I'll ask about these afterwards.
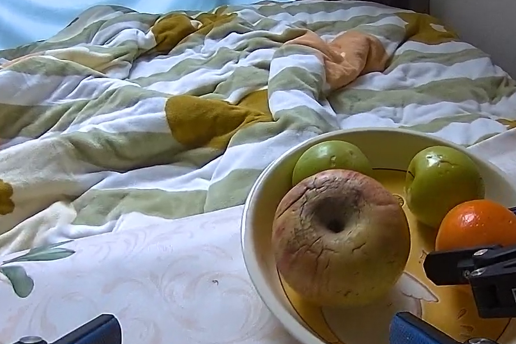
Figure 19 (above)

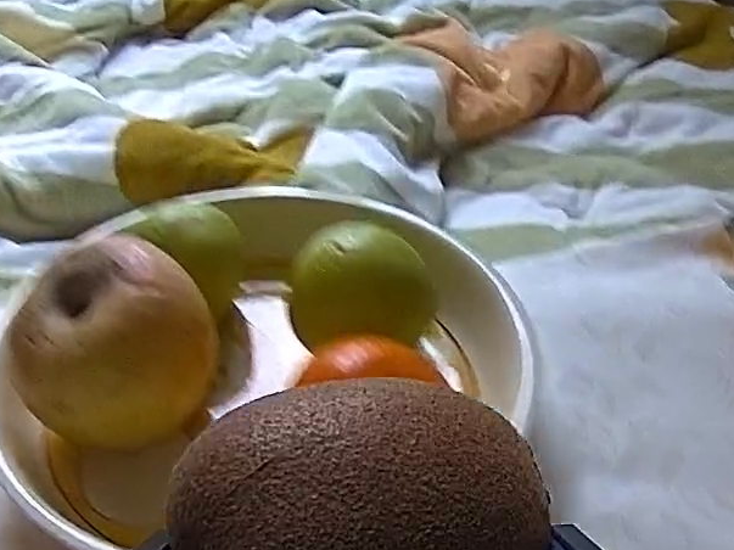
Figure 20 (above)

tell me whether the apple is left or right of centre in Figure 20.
Left.
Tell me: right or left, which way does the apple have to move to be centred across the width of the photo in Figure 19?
Left.
